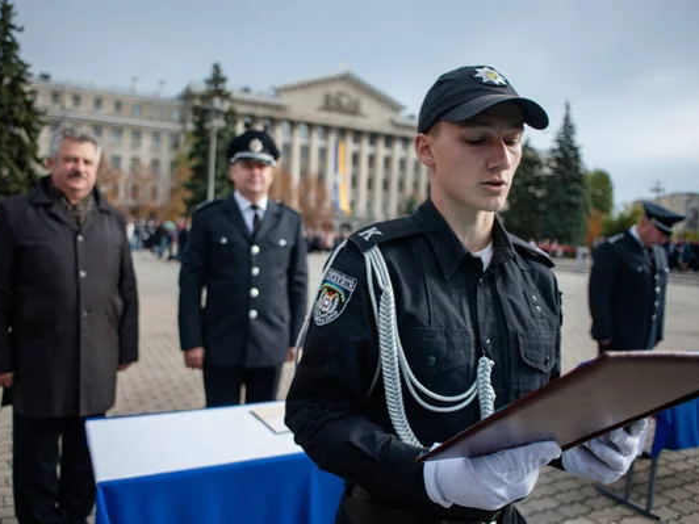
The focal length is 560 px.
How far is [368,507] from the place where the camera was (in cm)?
142

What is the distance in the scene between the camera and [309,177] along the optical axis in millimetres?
64518

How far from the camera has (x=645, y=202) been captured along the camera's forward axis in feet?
15.7

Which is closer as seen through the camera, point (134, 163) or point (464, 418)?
point (464, 418)

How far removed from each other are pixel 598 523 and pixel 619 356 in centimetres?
351

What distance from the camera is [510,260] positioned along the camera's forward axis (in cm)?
163

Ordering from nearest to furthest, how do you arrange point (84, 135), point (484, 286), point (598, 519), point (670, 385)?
point (670, 385) < point (484, 286) < point (84, 135) < point (598, 519)

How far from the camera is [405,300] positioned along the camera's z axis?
4.59 feet

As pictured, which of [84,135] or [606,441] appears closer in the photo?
[606,441]

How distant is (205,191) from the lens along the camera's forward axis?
1746 inches

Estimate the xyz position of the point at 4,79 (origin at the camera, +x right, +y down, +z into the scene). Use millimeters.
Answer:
(-15621, -8271, 24750)

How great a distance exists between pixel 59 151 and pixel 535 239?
4943 centimetres

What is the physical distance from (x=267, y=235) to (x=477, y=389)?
2.62 m

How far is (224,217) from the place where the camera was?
3.80 m

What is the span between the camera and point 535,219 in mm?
48763

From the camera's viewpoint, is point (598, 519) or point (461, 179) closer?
point (461, 179)

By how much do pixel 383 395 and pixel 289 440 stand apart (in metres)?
1.10

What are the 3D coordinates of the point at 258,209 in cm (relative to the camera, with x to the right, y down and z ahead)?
(-64, -37, 387)

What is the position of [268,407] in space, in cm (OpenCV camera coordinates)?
(-41, 74, 282)

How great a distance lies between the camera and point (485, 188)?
1429 mm

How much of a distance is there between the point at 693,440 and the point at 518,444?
3.47 metres

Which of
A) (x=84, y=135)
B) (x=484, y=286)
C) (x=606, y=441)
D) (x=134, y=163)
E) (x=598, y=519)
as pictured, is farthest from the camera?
(x=134, y=163)

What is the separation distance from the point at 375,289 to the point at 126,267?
7.94ft
